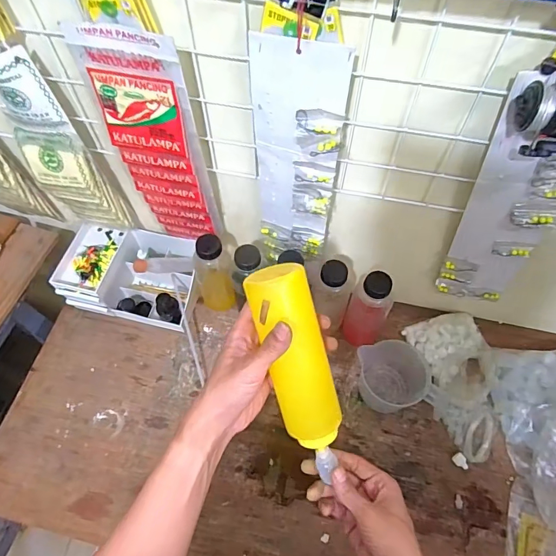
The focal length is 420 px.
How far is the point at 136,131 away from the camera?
1.634 feet

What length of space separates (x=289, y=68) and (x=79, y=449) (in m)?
0.66

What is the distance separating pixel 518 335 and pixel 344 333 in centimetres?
33.1

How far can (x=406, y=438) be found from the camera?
68.6 cm

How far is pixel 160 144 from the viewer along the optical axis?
0.50m

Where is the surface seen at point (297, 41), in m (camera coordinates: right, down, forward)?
(0.017, -0.215, 0.378)

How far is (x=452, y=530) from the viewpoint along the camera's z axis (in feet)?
2.04

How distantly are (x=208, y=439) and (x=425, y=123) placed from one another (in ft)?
1.30

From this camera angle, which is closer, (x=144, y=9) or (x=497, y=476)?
(x=144, y=9)

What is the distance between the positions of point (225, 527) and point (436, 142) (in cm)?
60.6

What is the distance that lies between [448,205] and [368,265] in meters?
0.20

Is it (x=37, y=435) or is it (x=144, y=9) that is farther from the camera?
(x=37, y=435)

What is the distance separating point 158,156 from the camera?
526 mm

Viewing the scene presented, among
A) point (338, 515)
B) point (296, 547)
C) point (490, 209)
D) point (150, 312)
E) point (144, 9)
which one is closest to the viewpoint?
point (144, 9)

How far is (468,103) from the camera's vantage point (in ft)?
1.39

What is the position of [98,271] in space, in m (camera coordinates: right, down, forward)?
(-0.320, -0.012, 0.742)

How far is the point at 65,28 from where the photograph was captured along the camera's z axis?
0.41 m

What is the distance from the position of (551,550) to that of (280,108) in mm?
714

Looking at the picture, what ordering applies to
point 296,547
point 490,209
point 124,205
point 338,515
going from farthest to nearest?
1. point 124,205
2. point 296,547
3. point 490,209
4. point 338,515

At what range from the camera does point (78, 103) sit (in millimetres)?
542

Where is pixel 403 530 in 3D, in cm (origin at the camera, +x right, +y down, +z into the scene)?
(12.4, 25.0, 41.2)

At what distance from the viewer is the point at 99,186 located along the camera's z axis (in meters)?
0.63

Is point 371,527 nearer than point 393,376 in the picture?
Yes
